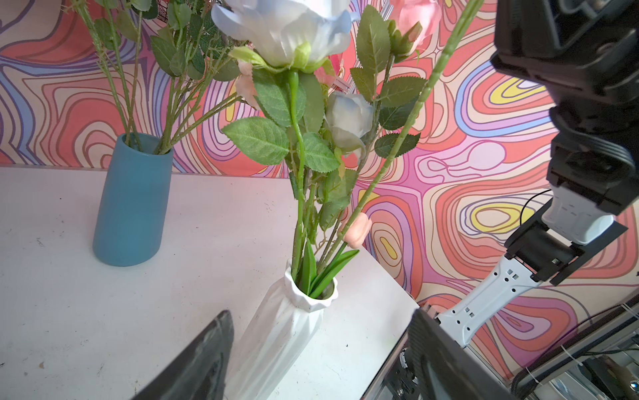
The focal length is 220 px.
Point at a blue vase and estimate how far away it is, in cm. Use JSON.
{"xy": [127, 238], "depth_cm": 37.5}
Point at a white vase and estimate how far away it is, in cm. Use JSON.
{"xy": [285, 322], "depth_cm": 25.1}
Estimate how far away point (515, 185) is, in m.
0.63
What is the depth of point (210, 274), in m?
0.47
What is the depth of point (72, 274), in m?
0.36
